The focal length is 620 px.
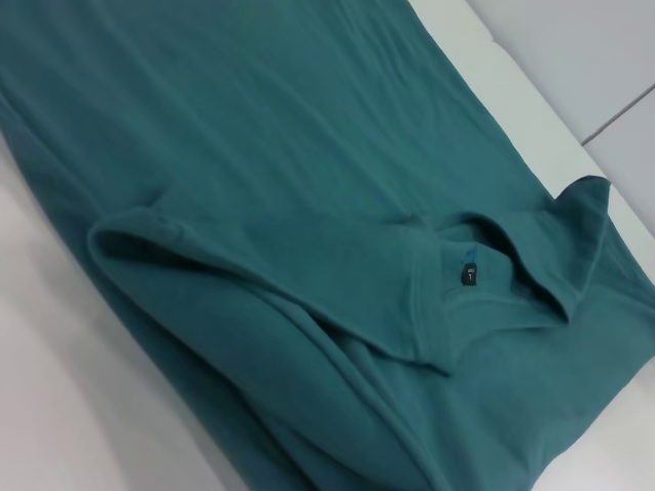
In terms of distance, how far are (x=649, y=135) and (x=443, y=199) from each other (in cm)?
48.9

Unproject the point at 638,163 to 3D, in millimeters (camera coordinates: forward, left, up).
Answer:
(813, -396, 104)

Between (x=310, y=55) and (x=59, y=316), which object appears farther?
(x=310, y=55)

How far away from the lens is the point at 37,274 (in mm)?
211

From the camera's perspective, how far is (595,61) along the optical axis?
0.830 metres

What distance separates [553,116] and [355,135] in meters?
0.516

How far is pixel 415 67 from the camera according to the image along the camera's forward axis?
571mm

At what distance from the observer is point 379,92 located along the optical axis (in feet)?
1.613

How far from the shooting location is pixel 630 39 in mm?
801

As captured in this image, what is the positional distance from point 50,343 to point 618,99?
80.2 cm

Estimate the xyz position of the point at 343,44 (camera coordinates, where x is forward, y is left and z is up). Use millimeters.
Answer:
(504, -13, 161)

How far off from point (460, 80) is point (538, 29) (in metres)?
0.318

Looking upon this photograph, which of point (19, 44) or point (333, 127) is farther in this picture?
point (333, 127)

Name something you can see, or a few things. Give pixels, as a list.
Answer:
- shirt [306,203]

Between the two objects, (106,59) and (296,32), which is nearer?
(106,59)

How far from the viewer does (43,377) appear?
0.630ft

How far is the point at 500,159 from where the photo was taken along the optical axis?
56.2cm

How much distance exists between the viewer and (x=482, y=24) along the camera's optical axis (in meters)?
0.912
